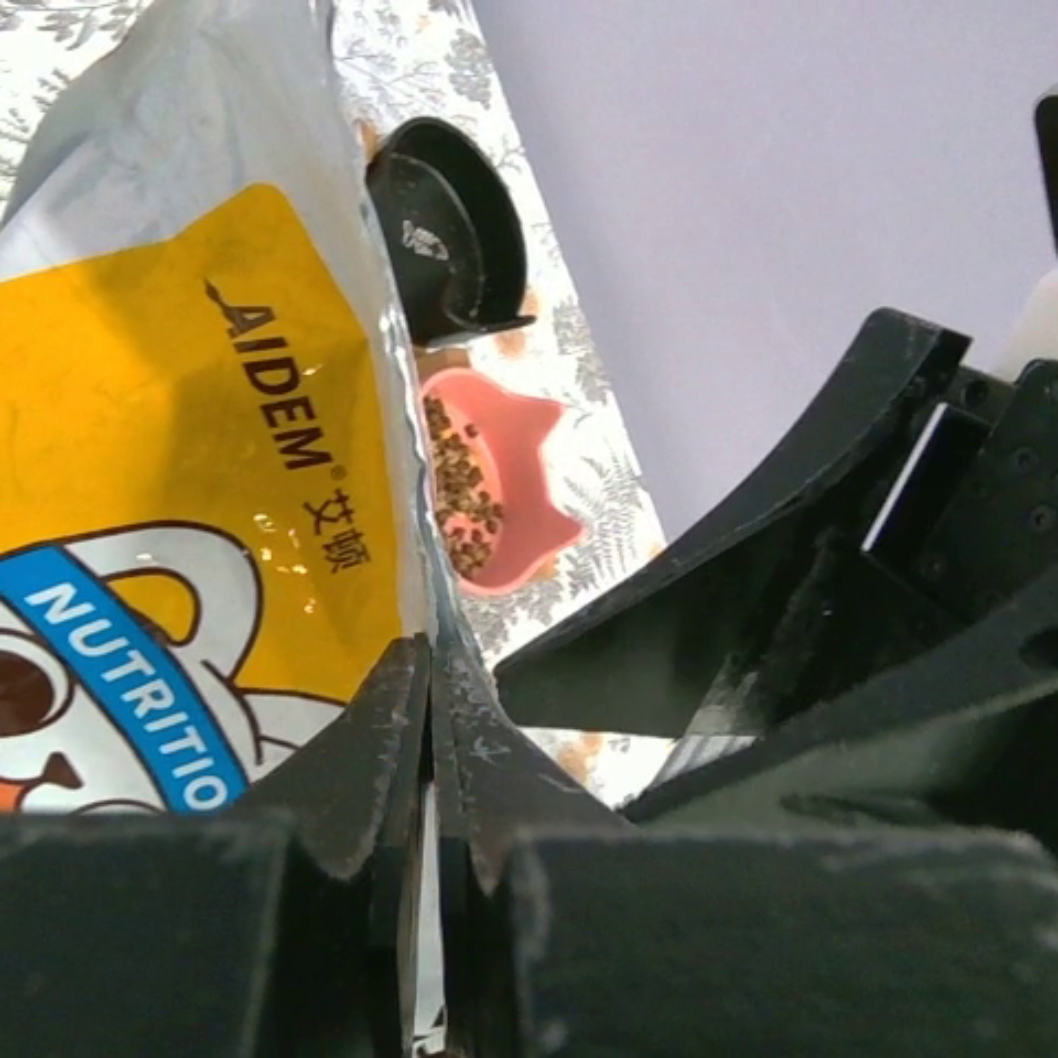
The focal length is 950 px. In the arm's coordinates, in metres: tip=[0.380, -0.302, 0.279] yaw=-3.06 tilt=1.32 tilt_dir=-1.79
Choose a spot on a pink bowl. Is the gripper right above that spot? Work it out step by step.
Pink bowl: pixel (510, 417)
Spot straight below the gripper: (247, 686)
Offset right in the image ≈ 0.302 m
Offset up in the image ≈ 0.212 m
Image right, in the arm's axes = (cos(yaw), sin(yaw)) = (cos(-3.06), sin(-3.06)) = (-0.997, -0.082)
Image up, in the arm's axes = (-sin(yaw), cos(yaw)) = (0.082, -0.997)
Move = offset right * image right + offset up * image up = 0.302 * (-0.997, -0.082) + 0.212 * (0.082, -0.997) = (-0.284, -0.236) m
New position = tip + move = (0.380, -0.302) + (-0.284, -0.236) = (0.096, -0.538) m
Distance to move = sqrt((-0.284)^2 + (-0.236)^2) = 0.369 m
Lined up (within 0.02 m)? 0.369 >= 0.02, so no
